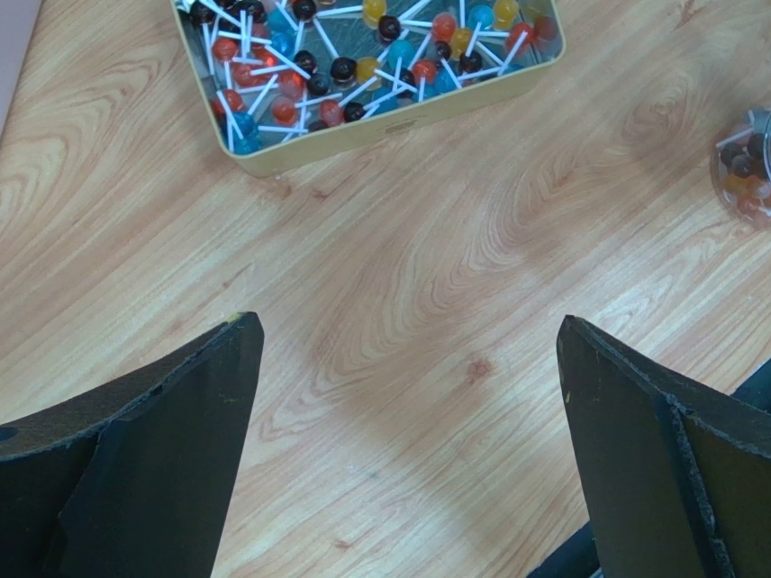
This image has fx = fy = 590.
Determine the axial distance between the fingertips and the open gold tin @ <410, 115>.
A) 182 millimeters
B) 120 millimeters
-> A)
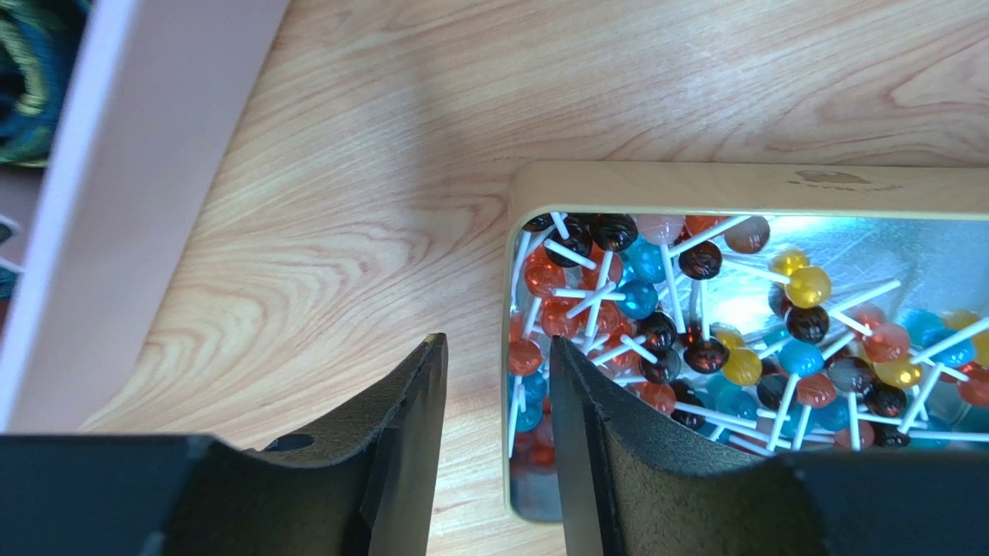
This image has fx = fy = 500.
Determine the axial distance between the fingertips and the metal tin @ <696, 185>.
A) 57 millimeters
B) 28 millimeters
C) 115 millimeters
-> B)
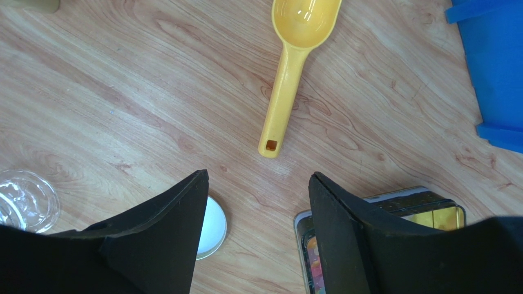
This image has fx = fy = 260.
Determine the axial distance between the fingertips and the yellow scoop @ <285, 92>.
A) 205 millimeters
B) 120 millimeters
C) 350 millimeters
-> B)
